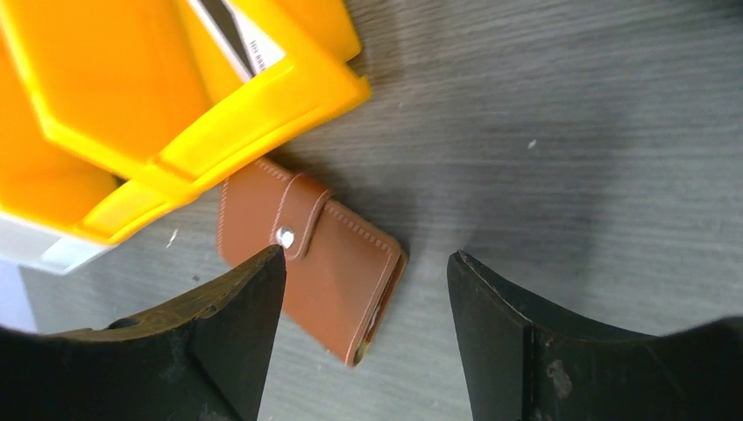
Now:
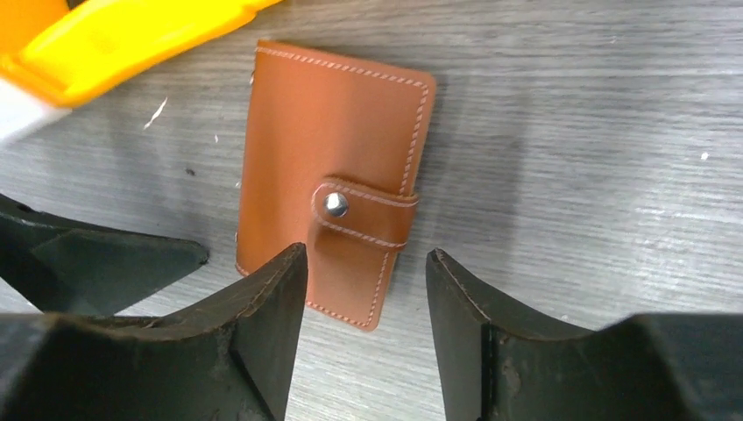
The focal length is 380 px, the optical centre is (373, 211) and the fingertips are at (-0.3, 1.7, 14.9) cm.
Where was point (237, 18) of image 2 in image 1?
[193, 193]
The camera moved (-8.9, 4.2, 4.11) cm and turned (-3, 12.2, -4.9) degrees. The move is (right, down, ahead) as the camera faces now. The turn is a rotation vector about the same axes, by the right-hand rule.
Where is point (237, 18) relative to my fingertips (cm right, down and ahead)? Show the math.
Same point in image 1: (193, 193)
Lens distortion: small
Corrected for the turn = (193, 193) rotated by (3, -12.2, 4.9) degrees = (83, 148)
Shift in x = 83 - 237 = -154 px
Pixels from centre = 83 - 373 = -290 px
Depth = (focal length × move right - pixels from centre × move ahead) / shift = (380 × (-8.9) - (-290) × 4.11) / (-154) = (-3382 - (-1191.9)) / (-154) = -2190.1 / (-154) = 14.2 cm
Right of the camera = (x - centre x) × depth / focal length = (237 - 373) × 14.2 / 380 = -5.1 cm
Down from the camera = (y - centre y) × depth / focal length = (18 - 211) × 14.2 / 380 = -7.2 cm
From the fingertips = (right, down, depth) - fingertips = (-5.1, -7.2, 14.2) - (-0.3, 1.7, 14.9) = (-4.8, -8.9, -0.7) cm
Between the fingers? no
